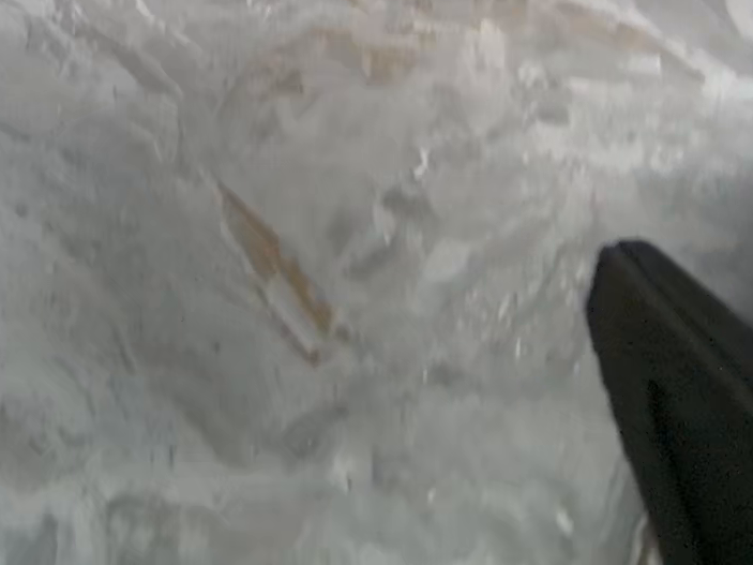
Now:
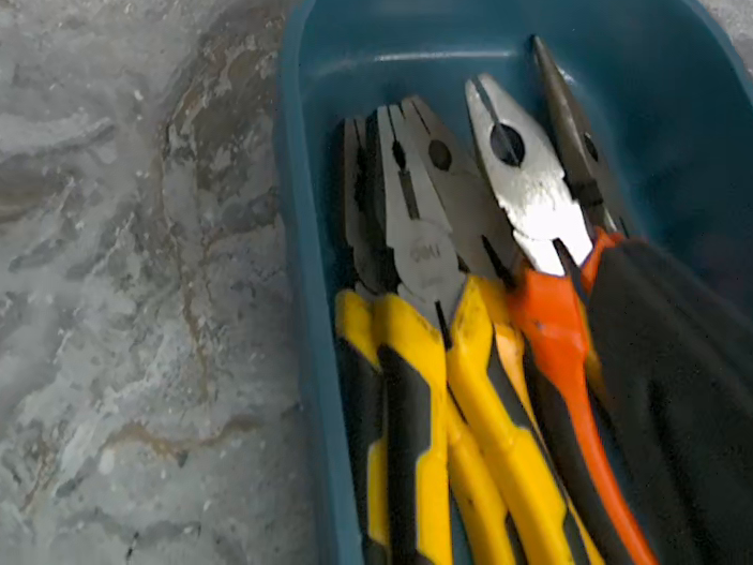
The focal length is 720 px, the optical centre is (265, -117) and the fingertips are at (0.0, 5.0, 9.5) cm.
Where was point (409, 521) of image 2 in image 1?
out of view
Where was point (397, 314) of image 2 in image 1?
out of view
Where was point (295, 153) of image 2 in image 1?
out of view
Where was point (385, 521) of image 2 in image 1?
out of view
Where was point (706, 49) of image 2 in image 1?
out of view
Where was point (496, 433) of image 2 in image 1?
out of view
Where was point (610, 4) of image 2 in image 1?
out of view
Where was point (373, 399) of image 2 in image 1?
out of view
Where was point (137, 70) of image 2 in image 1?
[553, 472]
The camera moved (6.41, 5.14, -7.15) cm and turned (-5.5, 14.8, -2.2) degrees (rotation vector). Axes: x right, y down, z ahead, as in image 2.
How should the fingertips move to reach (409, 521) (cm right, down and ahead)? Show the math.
Same point in image 1: out of view, so can't triangulate
Estimated depth ≈ 18.2 cm
Right of the camera ≈ 3.7 cm
Down from the camera ≈ 15.2 cm
From the fingertips = (right, down, depth) − fingertips = (3.7, 15.2, 18.2) − (0.0, 5.0, 9.5) = (3.7, 10.2, 8.7) cm
Between the fingers? no
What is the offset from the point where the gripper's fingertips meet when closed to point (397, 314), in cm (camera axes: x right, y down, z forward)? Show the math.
Same point in image 1: out of view, so can't triangulate
Estimated depth ≈ 20.7 cm
Right of the camera ≈ 3.8 cm
Down from the camera ≈ 11.7 cm
From the fingertips = (right, down, depth) − fingertips = (3.8, 11.7, 20.7) − (0.0, 5.0, 9.5) = (3.8, 6.7, 11.2) cm
Between the fingers? no
